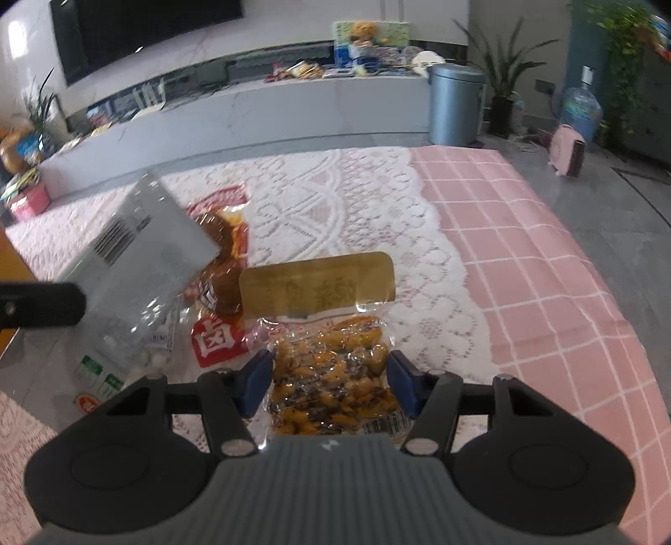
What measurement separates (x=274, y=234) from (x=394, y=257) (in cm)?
10.8

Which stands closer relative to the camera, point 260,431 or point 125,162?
point 260,431

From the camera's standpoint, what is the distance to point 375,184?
0.324 meters

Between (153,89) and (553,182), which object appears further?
(153,89)

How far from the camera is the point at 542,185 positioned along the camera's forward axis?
1.087 metres

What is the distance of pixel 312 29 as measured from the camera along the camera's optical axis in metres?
1.253

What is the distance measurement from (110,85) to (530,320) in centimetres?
223.1

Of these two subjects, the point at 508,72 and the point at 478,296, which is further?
the point at 508,72

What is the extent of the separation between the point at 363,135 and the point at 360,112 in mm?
124

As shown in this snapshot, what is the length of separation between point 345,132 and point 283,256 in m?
1.419

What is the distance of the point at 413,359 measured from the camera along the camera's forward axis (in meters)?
0.183

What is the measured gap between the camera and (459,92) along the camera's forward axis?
110.2 centimetres

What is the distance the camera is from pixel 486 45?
1257mm

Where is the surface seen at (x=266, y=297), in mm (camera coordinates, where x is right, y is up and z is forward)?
(-30, -7, 146)

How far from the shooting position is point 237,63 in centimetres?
138.4

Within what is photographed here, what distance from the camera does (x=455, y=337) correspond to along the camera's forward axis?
19.1 centimetres

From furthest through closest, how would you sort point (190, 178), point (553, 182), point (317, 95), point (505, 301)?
1. point (317, 95)
2. point (553, 182)
3. point (190, 178)
4. point (505, 301)

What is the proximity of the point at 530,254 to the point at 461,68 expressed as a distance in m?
1.341

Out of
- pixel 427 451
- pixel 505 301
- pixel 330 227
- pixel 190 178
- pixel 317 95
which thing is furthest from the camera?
pixel 317 95

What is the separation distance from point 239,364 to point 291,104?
1477 millimetres

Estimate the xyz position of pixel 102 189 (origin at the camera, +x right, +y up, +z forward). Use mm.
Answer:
(-1342, 545, 1432)

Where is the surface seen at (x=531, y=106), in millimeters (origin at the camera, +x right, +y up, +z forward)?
(1342, 1170, 1522)

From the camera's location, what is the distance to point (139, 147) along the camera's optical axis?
140.5 centimetres
